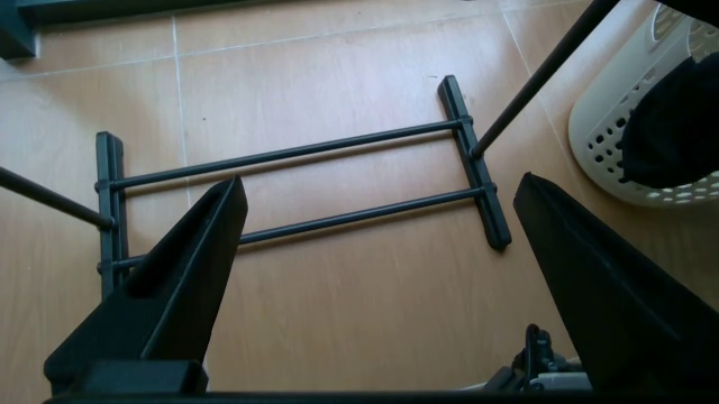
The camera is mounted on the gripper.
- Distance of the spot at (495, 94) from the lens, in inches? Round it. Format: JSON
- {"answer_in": 35}
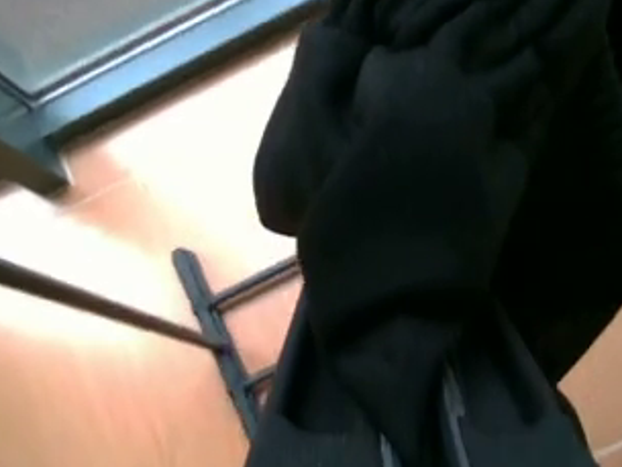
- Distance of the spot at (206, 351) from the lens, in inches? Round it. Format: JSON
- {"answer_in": 48}
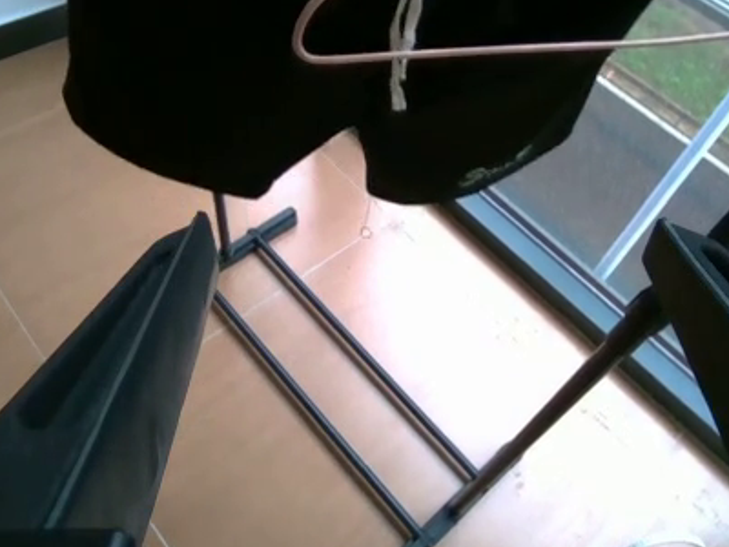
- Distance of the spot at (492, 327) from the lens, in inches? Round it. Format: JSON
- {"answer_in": 52}
